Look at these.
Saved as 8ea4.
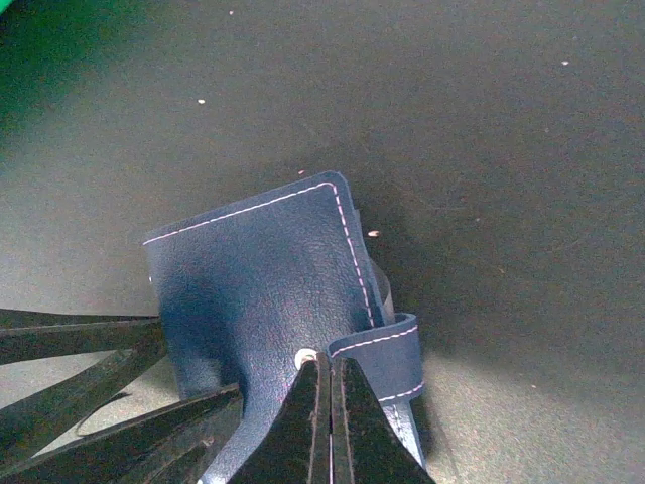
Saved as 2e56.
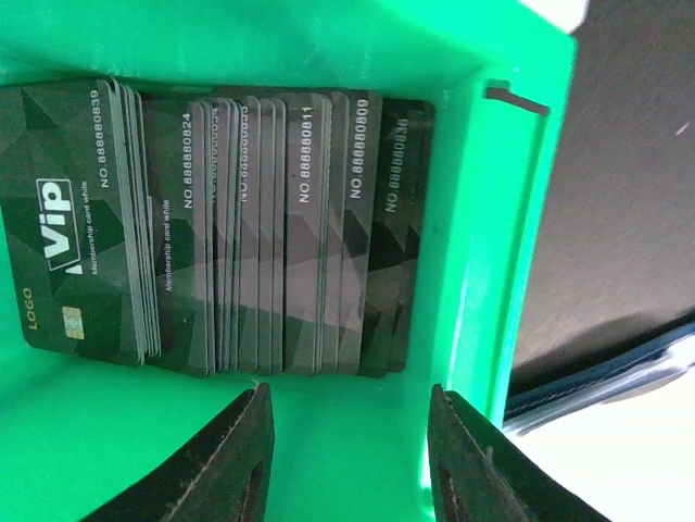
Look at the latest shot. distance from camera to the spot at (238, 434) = 2.8 in
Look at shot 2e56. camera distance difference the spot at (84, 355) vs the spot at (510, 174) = 1.9 in
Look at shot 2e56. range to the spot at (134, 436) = 4.6 in
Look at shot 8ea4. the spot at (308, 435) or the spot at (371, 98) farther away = The spot at (371, 98)
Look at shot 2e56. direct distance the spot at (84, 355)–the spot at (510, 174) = 5.4 in
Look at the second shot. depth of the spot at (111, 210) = 4.8 in
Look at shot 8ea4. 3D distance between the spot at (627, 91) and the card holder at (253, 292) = 4.6 in
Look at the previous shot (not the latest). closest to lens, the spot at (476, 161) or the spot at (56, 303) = The spot at (476, 161)
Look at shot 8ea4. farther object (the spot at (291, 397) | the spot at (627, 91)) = The spot at (627, 91)
